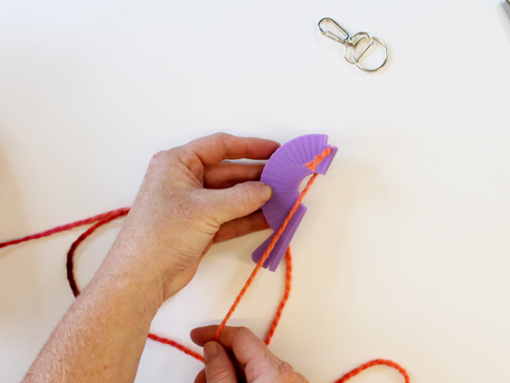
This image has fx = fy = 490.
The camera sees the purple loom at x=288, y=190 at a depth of 0.334 metres.
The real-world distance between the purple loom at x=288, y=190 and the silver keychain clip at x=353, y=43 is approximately 0.120 metres.
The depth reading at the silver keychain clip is 0.359 metres.
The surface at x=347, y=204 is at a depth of 0.353 metres.
